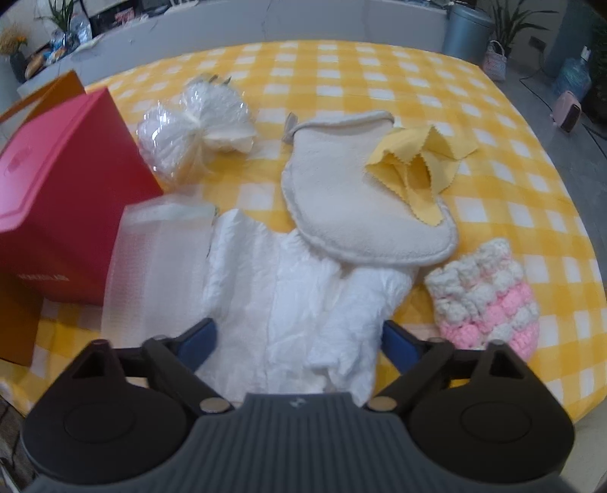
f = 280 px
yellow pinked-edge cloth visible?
yes
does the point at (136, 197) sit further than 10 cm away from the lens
yes
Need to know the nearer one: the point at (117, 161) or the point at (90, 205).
the point at (90, 205)
